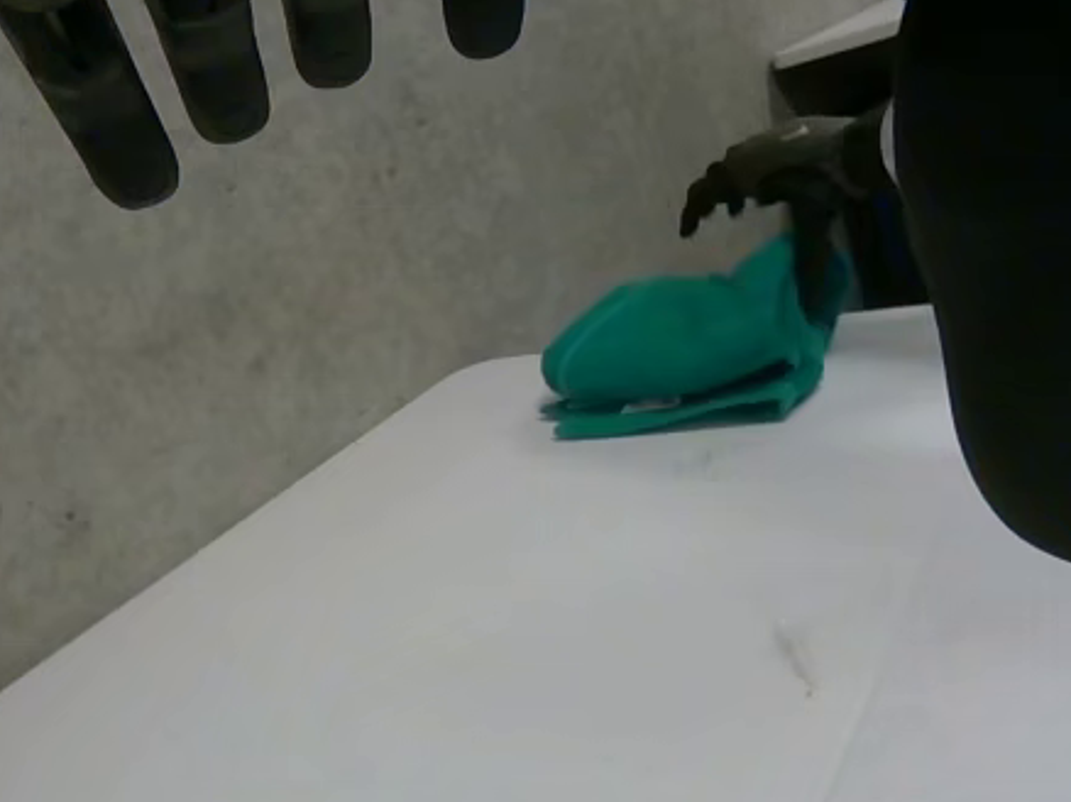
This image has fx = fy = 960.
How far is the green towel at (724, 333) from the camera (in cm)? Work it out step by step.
Physical size ≈ 21.1 cm
Edges: (545, 351), (835, 323)
Size in the image = sqrt((835 - 545)^2 + (351 - 323)^2) = 291 px
Depth = focal length * physical size / size in the image = 960 * 21.1 / 291 = 69.6 cm
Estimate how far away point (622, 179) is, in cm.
127.4
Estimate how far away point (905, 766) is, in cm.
32.4
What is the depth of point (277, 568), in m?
0.67
